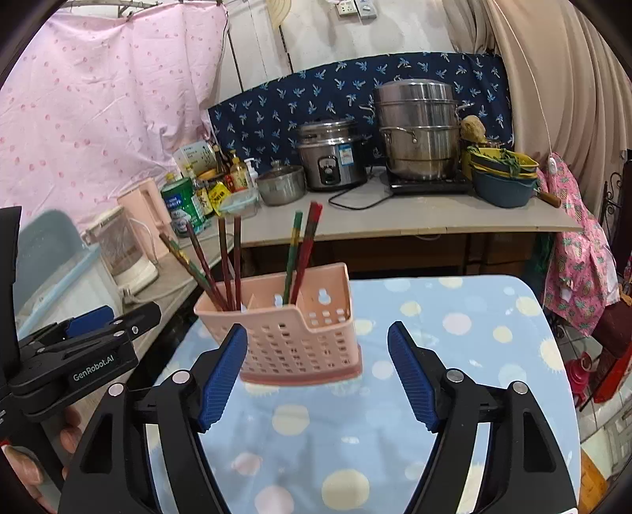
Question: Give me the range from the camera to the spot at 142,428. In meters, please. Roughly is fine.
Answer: I'd estimate 0.06 m.

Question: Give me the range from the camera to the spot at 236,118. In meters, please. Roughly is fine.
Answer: I'd estimate 1.01 m.

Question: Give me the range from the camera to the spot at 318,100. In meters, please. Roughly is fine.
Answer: I'd estimate 0.89 m.

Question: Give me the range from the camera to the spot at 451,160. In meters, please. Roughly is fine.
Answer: I'd estimate 0.64 m.

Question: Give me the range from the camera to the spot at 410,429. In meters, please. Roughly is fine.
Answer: I'd estimate 0.22 m.

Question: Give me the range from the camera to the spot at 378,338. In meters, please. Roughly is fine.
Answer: I'd estimate 0.35 m.

